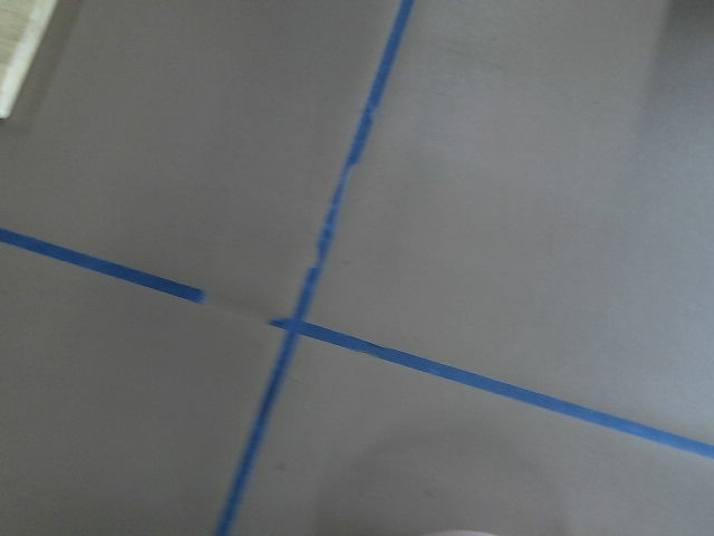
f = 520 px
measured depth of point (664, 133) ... 42.5 centimeters
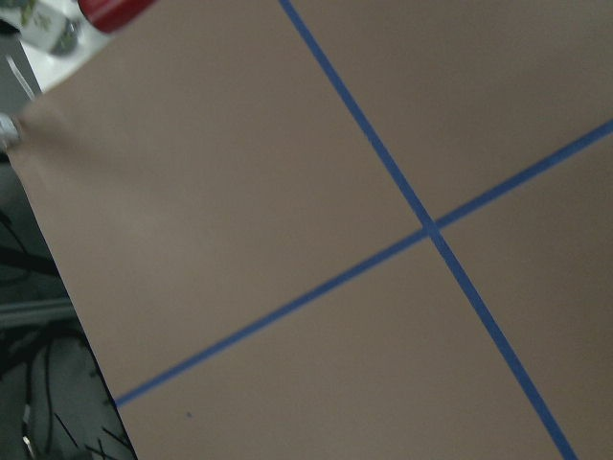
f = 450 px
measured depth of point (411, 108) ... 45.2 centimeters
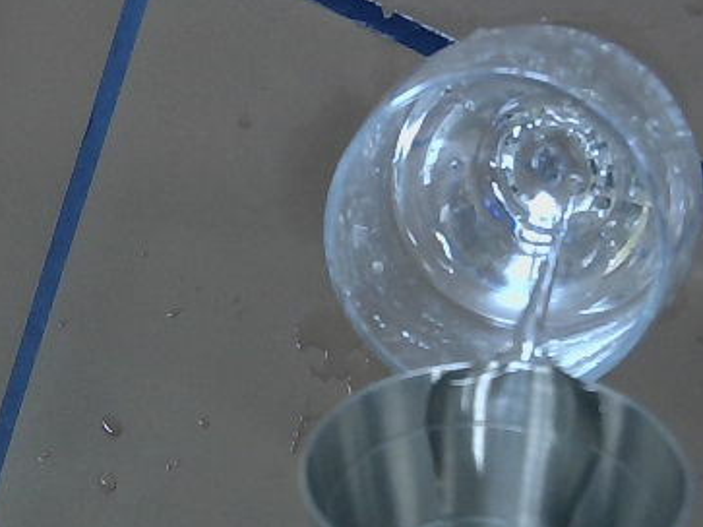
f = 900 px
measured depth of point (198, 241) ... 40.6 centimeters
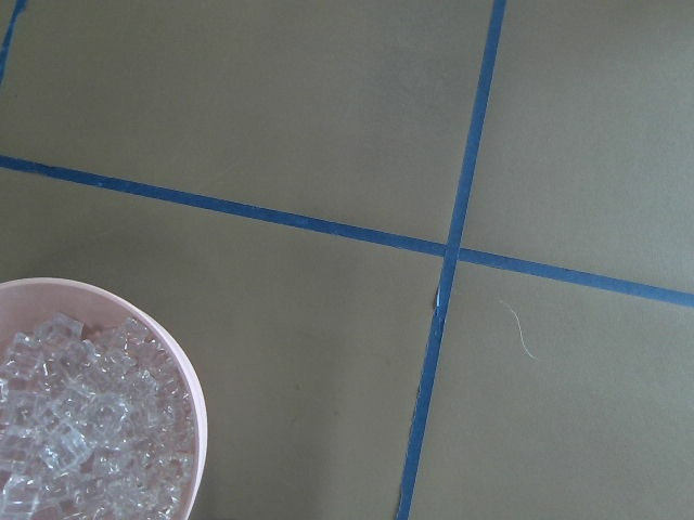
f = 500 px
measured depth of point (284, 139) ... 40.8 centimeters
